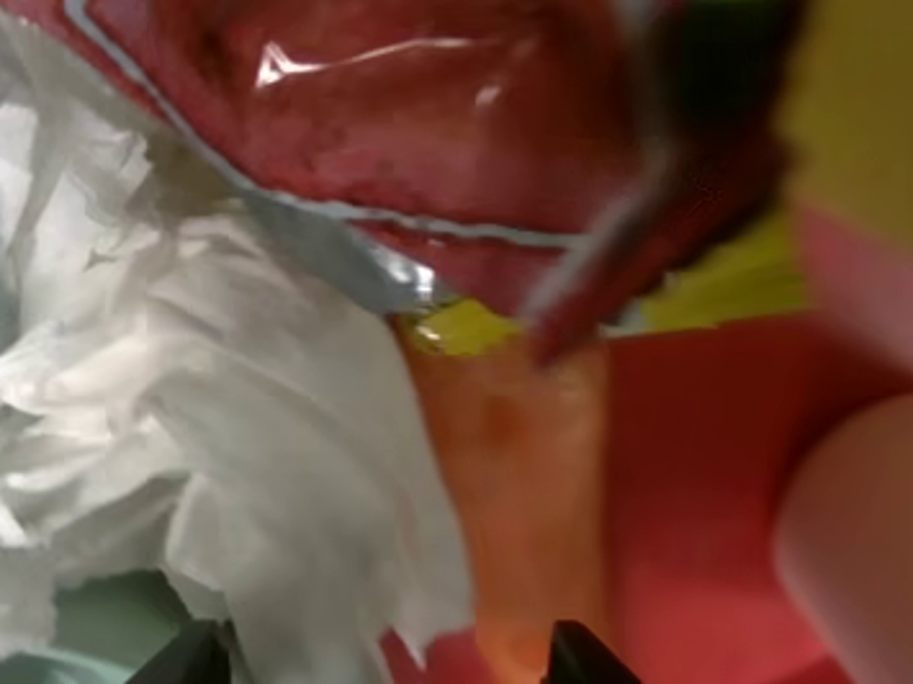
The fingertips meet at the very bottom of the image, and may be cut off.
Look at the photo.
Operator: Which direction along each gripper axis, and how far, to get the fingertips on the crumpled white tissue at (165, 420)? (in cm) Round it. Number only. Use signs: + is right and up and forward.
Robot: [-3, 2, 2]
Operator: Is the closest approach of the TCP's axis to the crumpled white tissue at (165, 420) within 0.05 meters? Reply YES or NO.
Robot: YES
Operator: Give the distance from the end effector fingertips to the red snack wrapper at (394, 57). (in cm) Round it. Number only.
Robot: 7
